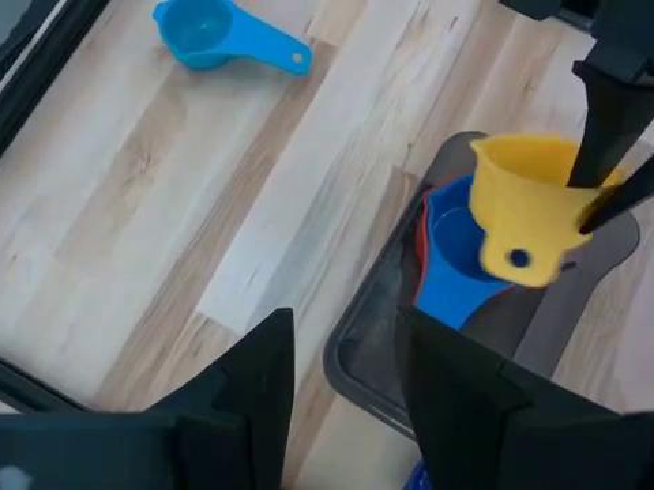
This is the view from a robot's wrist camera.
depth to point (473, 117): 39.7 cm
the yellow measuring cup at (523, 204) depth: 23.4 cm
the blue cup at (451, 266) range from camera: 29.9 cm
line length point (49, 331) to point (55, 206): 10.8 cm
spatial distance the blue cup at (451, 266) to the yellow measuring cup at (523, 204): 7.6 cm
